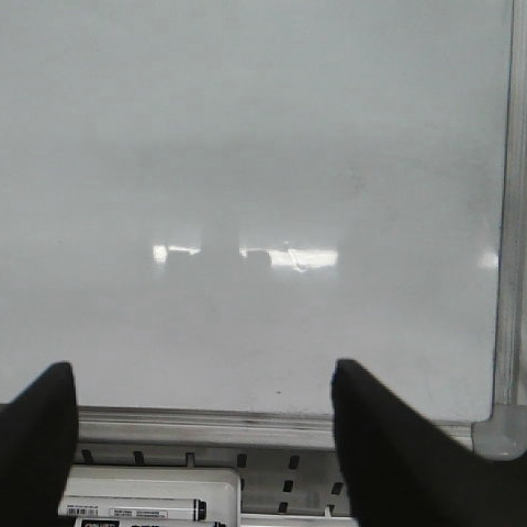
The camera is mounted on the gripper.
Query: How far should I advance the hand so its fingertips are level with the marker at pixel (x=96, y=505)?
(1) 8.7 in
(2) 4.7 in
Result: (1)
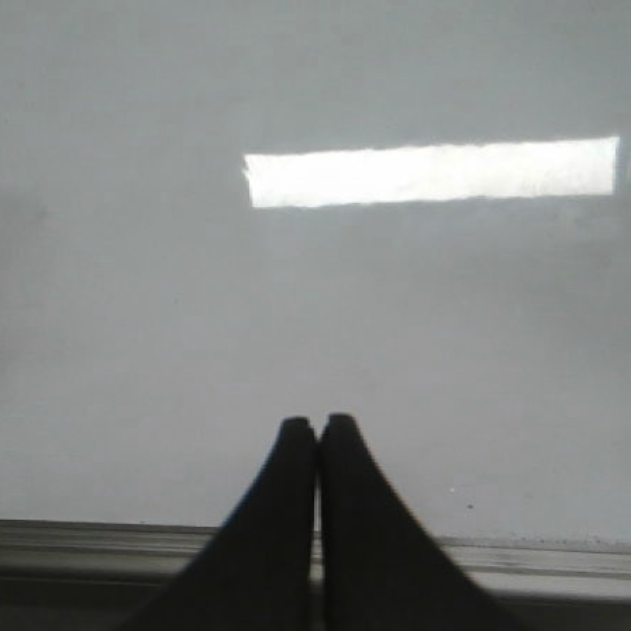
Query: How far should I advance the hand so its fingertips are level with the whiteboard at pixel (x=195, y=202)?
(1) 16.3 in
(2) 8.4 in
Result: (2)
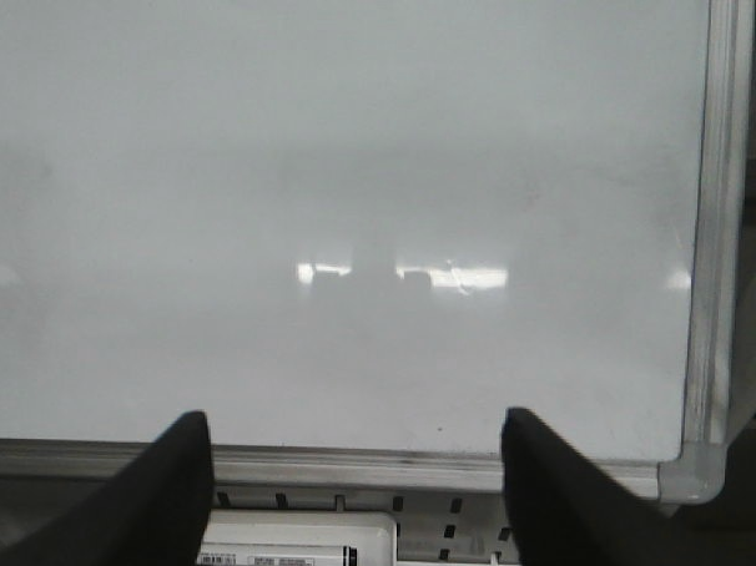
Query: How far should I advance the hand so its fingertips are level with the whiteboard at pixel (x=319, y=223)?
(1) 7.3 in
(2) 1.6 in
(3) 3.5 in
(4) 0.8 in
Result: (1)
